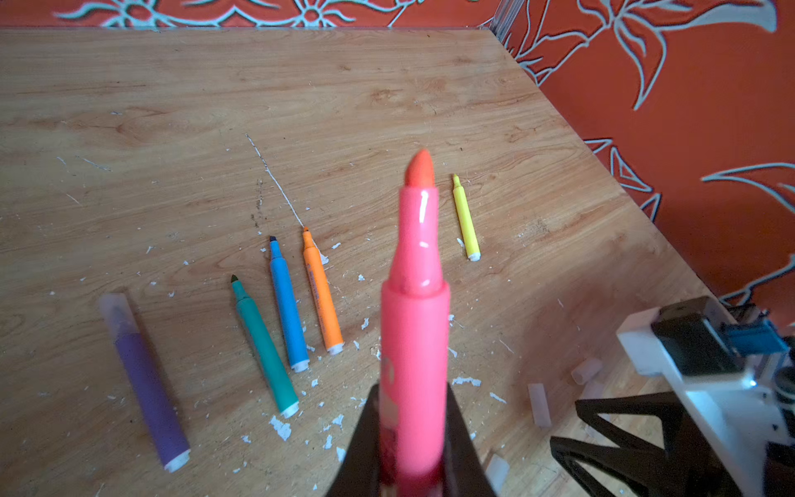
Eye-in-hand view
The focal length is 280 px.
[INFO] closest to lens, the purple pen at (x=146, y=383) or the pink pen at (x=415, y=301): the pink pen
